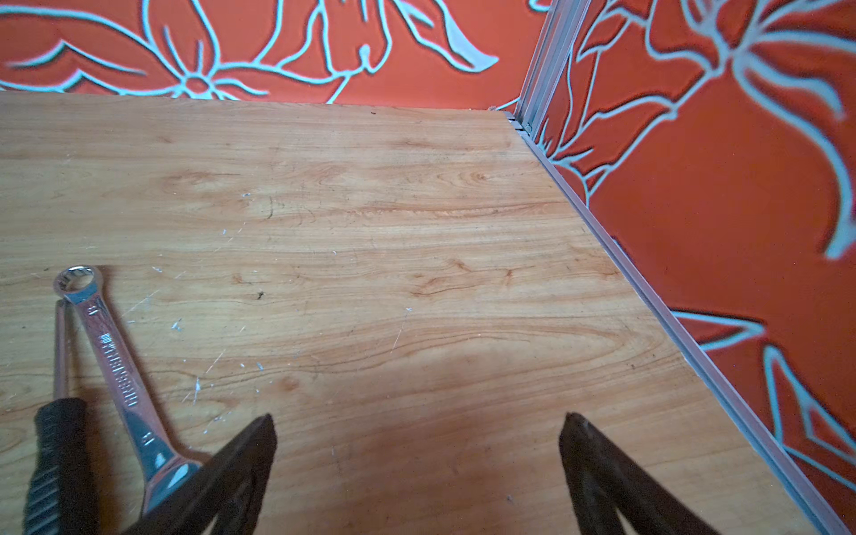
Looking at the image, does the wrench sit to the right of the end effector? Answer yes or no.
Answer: no
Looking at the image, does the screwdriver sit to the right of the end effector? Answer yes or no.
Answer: no
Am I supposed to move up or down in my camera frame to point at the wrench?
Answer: down
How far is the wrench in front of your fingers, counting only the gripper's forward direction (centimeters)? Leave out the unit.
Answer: 1.9
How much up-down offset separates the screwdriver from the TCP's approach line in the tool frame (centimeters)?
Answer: 4.1 down
